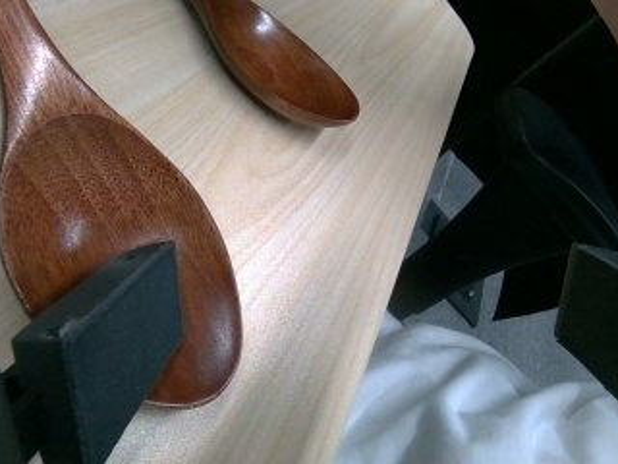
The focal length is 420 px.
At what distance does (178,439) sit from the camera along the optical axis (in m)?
0.097

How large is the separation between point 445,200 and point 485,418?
136.9 centimetres

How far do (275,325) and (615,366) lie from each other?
0.278 feet

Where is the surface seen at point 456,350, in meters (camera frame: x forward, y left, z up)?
(0.257, -0.093, -0.074)

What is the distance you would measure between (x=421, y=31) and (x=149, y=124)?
247 millimetres

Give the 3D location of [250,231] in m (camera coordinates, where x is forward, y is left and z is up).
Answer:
(0.133, 0.018, 0.000)

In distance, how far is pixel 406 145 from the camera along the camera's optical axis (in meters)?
0.220

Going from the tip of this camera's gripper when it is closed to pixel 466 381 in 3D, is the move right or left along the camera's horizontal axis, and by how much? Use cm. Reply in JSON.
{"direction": "right", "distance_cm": 7.0}

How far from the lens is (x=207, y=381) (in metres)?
0.091

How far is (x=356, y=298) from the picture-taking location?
152 mm

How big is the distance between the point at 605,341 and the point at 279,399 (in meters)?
0.081

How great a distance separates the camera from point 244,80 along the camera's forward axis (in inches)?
5.81

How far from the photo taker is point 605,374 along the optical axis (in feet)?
0.265

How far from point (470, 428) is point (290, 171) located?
5.88 inches

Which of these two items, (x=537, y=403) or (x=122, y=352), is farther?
(x=537, y=403)

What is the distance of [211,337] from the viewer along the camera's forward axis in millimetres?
93

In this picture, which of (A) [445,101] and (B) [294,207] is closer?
(B) [294,207]

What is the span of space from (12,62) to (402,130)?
0.185 m

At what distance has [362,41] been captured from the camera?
233 millimetres

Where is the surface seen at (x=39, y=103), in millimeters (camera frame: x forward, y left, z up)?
(72, 45, 22)

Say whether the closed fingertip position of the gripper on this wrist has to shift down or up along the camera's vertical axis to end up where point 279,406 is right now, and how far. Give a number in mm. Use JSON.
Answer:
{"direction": "down", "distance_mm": 41}

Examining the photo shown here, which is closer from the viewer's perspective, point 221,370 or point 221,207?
point 221,370

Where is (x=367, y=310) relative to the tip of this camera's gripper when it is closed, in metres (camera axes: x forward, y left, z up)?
(0.041, -0.006, -0.021)

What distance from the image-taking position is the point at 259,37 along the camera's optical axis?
15.4 cm

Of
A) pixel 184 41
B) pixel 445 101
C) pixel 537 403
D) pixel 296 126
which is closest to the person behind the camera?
pixel 184 41

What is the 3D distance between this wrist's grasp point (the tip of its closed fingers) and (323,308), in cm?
3.4

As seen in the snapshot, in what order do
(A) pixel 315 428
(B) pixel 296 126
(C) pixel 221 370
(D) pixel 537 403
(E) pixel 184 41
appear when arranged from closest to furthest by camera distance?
(C) pixel 221 370 < (A) pixel 315 428 < (E) pixel 184 41 < (B) pixel 296 126 < (D) pixel 537 403
